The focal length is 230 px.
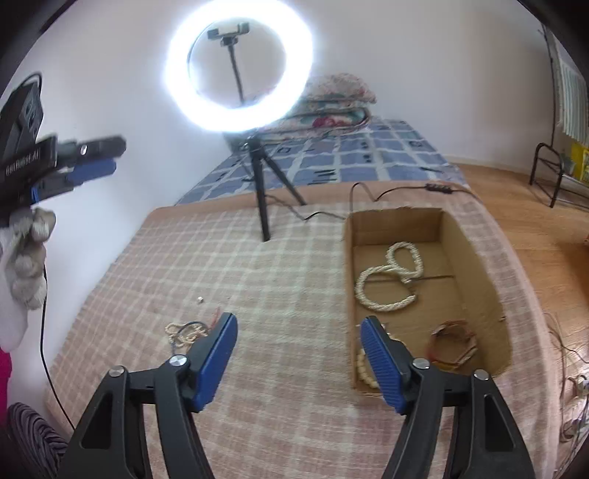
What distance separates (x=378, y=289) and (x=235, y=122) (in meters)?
0.359

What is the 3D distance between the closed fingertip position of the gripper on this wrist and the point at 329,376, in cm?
13.9

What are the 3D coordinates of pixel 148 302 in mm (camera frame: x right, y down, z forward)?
(-287, 90, 368)

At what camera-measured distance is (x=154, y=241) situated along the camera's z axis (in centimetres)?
53.8

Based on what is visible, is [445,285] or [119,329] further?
[119,329]

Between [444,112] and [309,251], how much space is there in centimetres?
156.2

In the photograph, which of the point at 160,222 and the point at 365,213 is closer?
the point at 365,213

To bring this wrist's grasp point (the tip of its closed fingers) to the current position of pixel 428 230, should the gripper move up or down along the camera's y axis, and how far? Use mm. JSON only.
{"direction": "up", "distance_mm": 79}

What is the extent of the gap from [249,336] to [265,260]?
0.478ft

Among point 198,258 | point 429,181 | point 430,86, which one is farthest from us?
point 430,86

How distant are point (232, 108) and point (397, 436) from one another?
1.717ft

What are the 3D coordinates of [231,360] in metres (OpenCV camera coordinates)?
(-0.083, 0.133, 0.260)

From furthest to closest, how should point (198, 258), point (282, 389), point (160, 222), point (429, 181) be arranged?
point (160, 222), point (429, 181), point (198, 258), point (282, 389)

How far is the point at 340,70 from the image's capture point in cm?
107.2

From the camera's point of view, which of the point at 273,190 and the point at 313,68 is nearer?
the point at 273,190

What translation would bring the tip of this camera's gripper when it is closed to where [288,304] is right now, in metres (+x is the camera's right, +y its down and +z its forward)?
(-0.012, 0.031, 0.181)

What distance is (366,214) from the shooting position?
329 millimetres

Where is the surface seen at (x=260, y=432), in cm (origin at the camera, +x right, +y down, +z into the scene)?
(-3.9, 18.9, 18.6)

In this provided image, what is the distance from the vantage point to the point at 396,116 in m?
1.210

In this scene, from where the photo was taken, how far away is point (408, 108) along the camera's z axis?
1.145 meters

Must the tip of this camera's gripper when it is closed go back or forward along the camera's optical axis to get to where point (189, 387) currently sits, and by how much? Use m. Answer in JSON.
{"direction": "back", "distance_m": 0.067}

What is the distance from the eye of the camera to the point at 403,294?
0.274m

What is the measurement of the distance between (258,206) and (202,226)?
19.2cm

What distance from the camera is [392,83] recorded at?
1.057m

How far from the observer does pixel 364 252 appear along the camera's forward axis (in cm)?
34.4

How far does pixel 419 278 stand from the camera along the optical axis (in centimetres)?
28.4

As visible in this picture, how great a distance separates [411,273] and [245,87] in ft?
5.159
